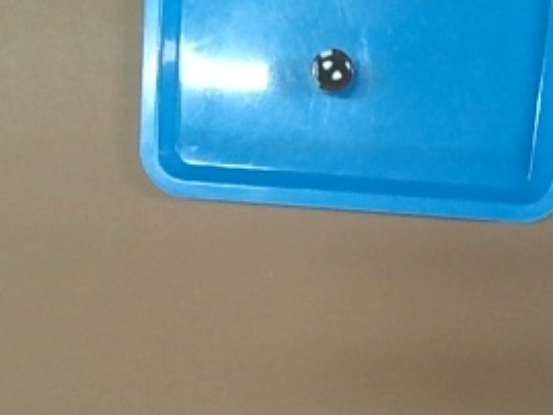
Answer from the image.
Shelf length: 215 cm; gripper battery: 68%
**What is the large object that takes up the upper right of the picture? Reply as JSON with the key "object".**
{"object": "blue tray"}

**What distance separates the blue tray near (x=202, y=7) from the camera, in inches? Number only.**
25.3

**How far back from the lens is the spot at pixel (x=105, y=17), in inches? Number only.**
25.5

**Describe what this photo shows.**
A bright blue tray with rounded corners sits on a plain brown surface, partly cut off by the top and right edges of the picture. A small, dark, shiny round object that looks like a metal ball lies in the tray. There is a bright patch of reflected light on the tray to the left of it.

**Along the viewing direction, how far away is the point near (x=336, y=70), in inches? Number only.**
23.5

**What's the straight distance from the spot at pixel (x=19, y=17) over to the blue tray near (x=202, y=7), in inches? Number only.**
5.7

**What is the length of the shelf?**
215 cm

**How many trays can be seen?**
There is one tray.

